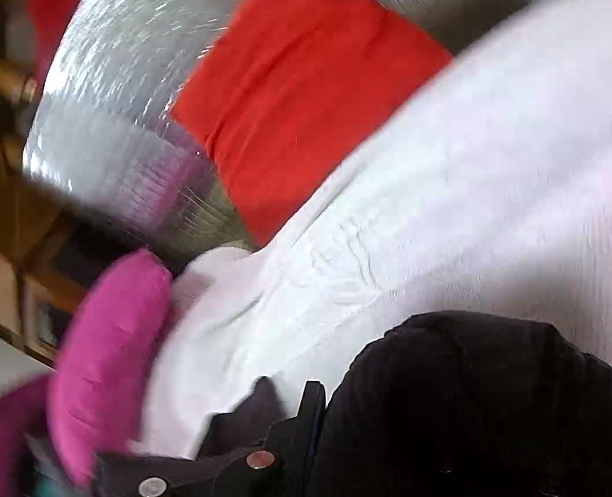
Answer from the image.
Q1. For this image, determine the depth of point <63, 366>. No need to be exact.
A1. 42 cm

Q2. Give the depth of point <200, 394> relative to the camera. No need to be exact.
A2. 38 cm

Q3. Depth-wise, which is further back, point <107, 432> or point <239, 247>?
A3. point <239, 247>

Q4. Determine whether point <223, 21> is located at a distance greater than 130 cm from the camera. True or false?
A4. false

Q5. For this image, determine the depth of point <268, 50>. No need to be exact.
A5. 47 cm

